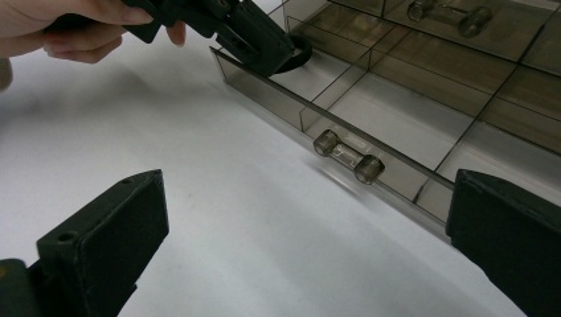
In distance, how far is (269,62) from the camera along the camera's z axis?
0.168 meters

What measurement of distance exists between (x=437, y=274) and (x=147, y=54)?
256 millimetres

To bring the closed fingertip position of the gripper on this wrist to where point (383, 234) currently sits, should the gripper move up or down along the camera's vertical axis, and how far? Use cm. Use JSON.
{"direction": "down", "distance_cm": 2.8}

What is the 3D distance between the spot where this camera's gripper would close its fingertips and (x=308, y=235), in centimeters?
3.7

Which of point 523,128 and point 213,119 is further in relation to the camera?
point 213,119

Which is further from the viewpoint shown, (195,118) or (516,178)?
(195,118)

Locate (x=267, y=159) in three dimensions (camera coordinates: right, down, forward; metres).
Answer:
(-0.007, 0.001, 0.163)

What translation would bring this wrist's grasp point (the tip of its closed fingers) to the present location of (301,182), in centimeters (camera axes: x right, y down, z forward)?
(0.2, 0.6, 3.9)

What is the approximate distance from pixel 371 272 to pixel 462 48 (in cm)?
11.7

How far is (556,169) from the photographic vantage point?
13.7 centimetres

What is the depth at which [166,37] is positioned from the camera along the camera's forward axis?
0.836 feet

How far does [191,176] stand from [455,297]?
13.7 cm

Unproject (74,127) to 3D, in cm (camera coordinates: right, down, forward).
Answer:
(-14.4, -2.2, 20.1)

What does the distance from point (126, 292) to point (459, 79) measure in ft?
0.570

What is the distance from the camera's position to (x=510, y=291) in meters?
0.063

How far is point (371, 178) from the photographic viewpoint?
0.130 meters

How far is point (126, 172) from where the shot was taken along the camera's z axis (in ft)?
0.560

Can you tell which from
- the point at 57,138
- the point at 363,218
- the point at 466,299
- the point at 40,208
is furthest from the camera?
the point at 57,138

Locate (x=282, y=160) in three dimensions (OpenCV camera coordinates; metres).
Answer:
(0.001, 0.001, 0.161)

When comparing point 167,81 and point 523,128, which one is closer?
point 523,128

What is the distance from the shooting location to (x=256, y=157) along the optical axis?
6.49 inches

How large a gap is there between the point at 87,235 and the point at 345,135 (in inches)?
4.35

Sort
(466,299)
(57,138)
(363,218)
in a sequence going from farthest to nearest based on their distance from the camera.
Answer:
(57,138) > (363,218) > (466,299)

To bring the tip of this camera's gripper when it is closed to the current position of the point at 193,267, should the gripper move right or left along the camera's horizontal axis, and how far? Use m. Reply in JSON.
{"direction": "left", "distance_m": 0.049}

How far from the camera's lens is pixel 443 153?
0.493 ft

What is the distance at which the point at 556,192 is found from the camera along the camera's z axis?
0.130 meters

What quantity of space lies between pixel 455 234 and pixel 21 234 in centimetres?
20.4
